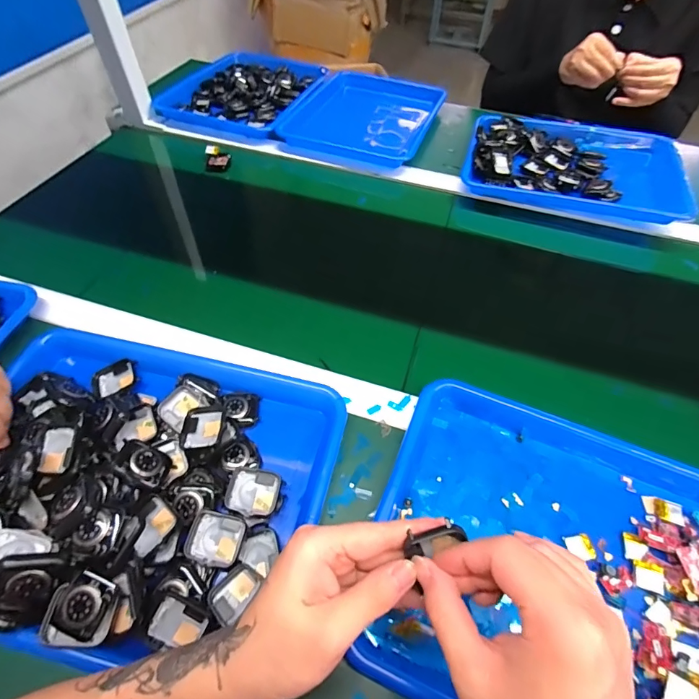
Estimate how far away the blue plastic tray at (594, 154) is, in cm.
69.9
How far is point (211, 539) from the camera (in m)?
0.320
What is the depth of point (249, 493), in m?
0.339
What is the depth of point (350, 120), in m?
0.780
